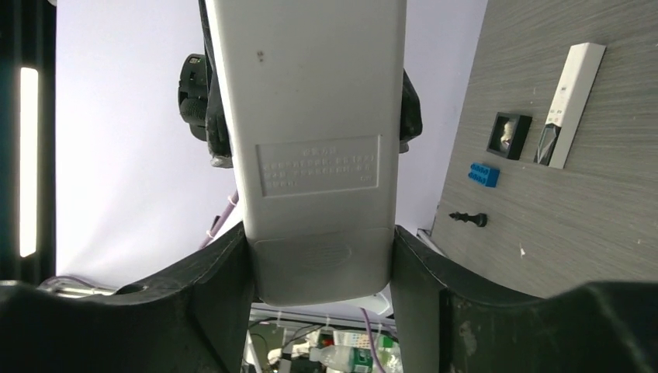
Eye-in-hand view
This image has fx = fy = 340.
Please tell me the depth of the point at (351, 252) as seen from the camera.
12.0 centimeters
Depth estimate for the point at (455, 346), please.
6.6 centimeters
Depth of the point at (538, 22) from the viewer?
52.6 centimeters
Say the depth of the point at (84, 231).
85.0 centimeters
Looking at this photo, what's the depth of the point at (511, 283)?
49.6 centimeters
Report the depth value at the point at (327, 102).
9.6 centimeters
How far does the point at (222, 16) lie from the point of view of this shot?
8.4 centimeters
